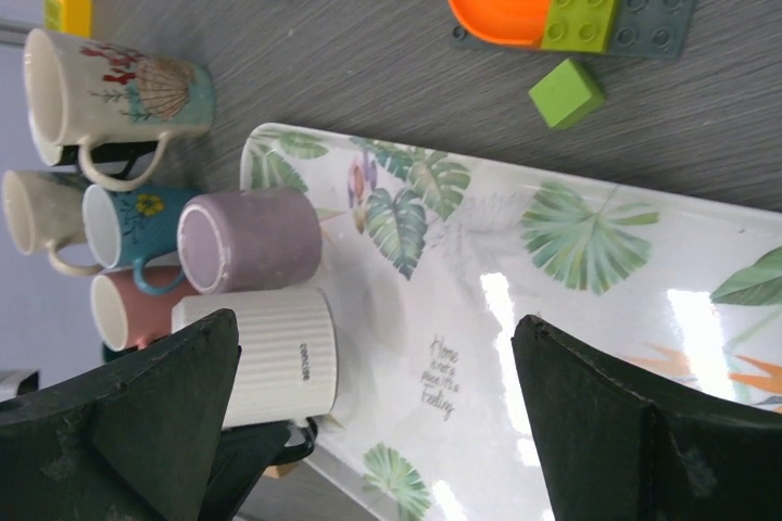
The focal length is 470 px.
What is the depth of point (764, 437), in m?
0.052
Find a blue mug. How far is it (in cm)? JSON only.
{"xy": [129, 217], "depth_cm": 43.5}
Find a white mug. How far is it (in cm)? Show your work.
Location: (42, 194)
Endpoints: (42, 172), (57, 271)
Size in the image = √((57 − 42)² + (271 − 172)²) = 100 px
True size ≈ 10.7 cm
Depth = focal length × true size / size in the image = 470 × 10.7 / 100 = 50.3 cm
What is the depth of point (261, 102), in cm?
42.8
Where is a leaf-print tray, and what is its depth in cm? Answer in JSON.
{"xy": [698, 284], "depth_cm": 23.3}
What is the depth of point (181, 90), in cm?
44.2
